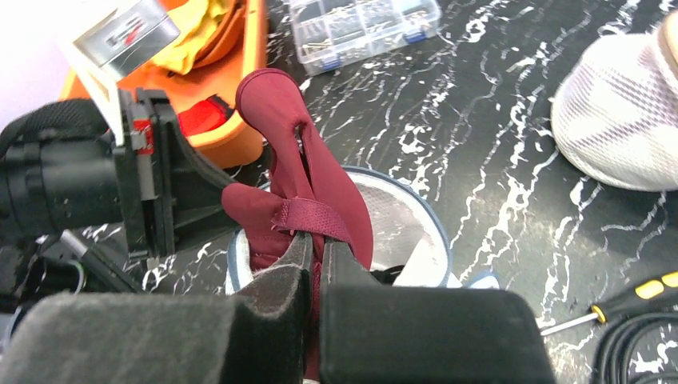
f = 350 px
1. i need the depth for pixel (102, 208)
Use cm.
19.5 cm
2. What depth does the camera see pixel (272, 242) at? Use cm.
14.9 cm
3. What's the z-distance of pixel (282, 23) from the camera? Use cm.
57.9 cm
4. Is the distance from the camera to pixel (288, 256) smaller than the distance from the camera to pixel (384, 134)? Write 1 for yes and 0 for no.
1
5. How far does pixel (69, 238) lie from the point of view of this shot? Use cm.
47.4 cm
